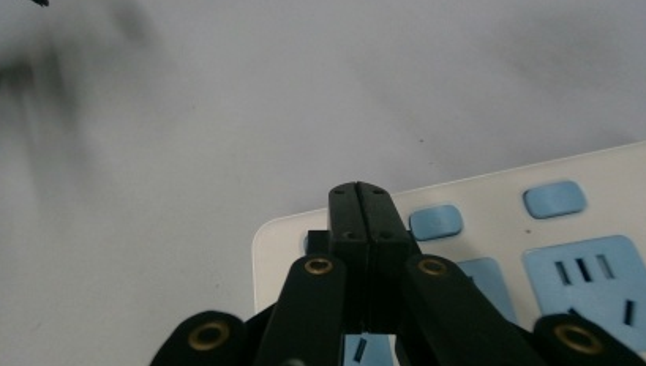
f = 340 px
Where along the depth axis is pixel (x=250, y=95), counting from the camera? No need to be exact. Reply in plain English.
The camera depth at pixel (x=250, y=95) is 8 in.
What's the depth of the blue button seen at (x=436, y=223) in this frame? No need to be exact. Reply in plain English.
From the viewpoint of this photo, the blue button seen at (x=436, y=223) is 5 in away.
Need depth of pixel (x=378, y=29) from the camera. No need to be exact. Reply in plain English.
Seen from the camera, pixel (x=378, y=29) lies at a depth of 8 in.
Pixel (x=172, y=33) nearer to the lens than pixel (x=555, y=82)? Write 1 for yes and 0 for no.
0
